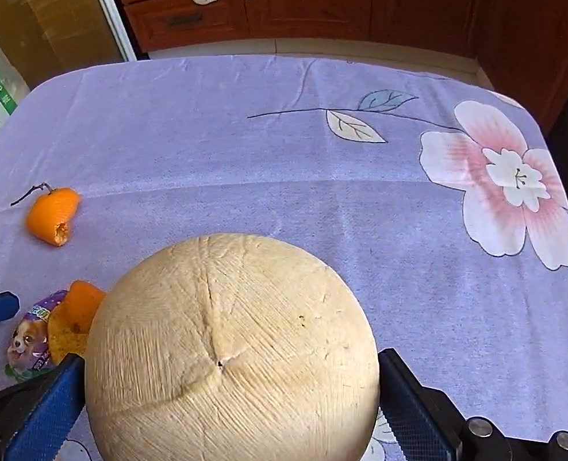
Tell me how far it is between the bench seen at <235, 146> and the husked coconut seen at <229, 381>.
20.2 centimetres
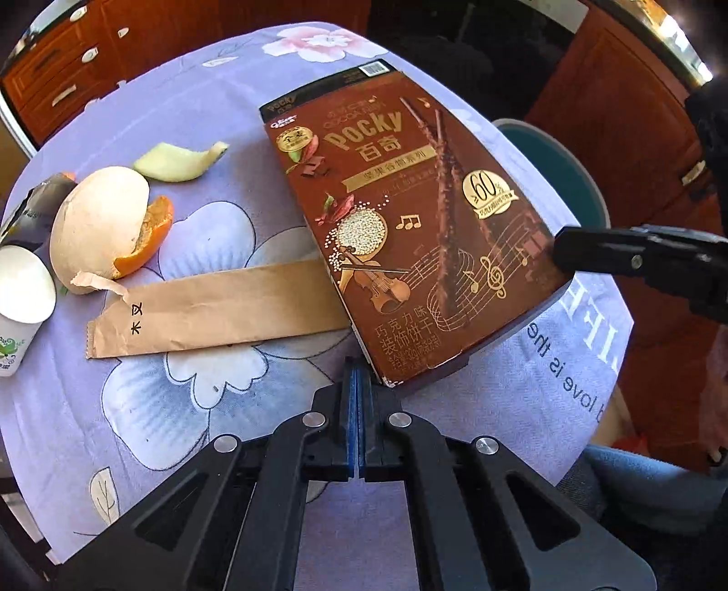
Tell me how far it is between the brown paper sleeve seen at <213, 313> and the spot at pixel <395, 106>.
15.0 centimetres
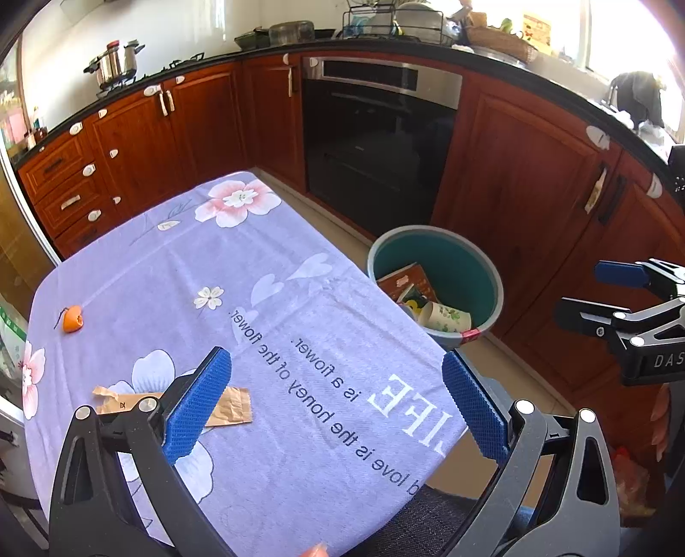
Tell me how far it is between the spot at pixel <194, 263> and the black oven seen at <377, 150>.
60.7 centimetres
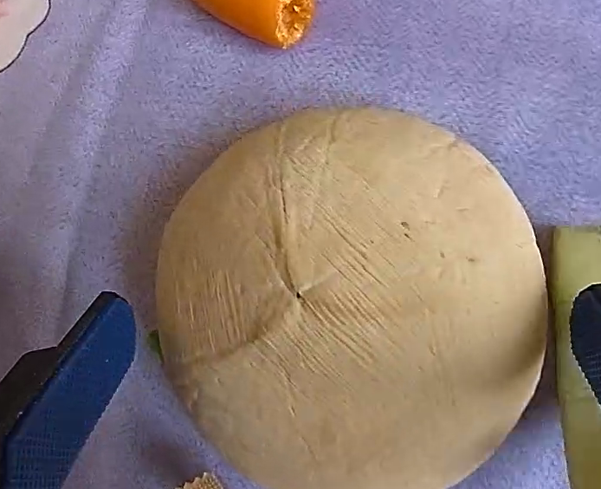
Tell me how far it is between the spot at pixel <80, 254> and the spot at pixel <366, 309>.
10.1 centimetres
